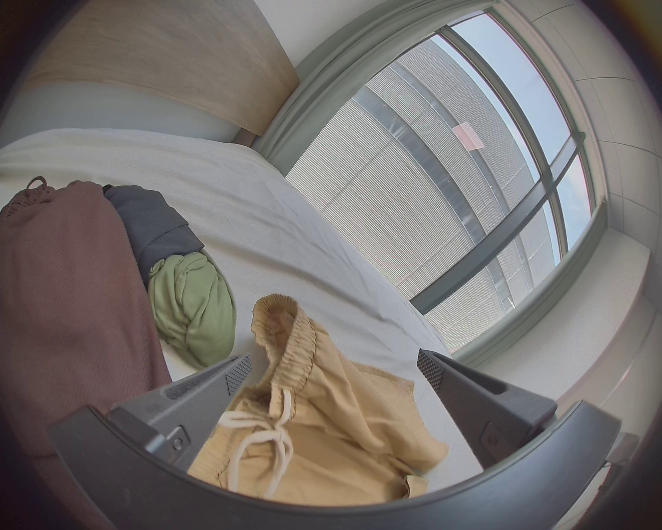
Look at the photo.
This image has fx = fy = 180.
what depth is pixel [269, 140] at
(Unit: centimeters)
Approx. 84.3 cm.
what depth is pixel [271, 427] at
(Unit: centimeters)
Approx. 11.7 cm.
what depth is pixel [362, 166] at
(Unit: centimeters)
Approx. 101.3 cm.
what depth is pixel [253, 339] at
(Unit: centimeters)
Approx. 21.5 cm.
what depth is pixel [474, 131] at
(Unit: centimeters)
Approx. 82.3 cm.
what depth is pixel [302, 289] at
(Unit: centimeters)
Approx. 36.8 cm.
